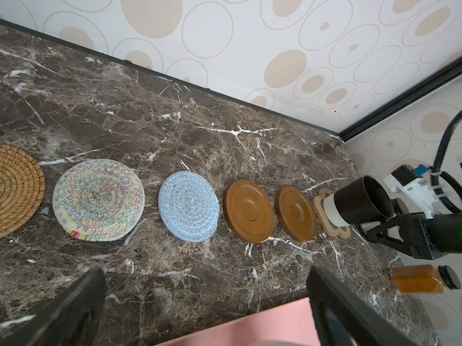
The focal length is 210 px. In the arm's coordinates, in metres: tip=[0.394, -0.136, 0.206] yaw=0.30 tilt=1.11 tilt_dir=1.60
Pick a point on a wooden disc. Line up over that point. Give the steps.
Wooden disc: at (249, 214)
Where the gripper would land: (125, 298)
Offset right in the image ≈ 0.190 m
Offset up in the image ≈ 0.122 m
Image right, in the arm's axes = (cos(yaw), sin(yaw)) = (cos(0.30), sin(0.30)) = (0.955, 0.296)
Image up, in the arm's axes = (-sin(yaw), cos(yaw)) = (-0.296, 0.955)
Move = offset right × image right + offset up × image up = 0.190 × (0.955, 0.296) + 0.122 × (-0.296, 0.955) = (0.145, 0.173) m
New position = tip + move = (0.394, -0.136) + (0.145, 0.173) = (0.539, 0.037) m
Length of the move = √(0.145² + 0.173²) = 0.226 m
Lined up before the move (within 0.02 m)? 0.226 ≥ 0.02, so no
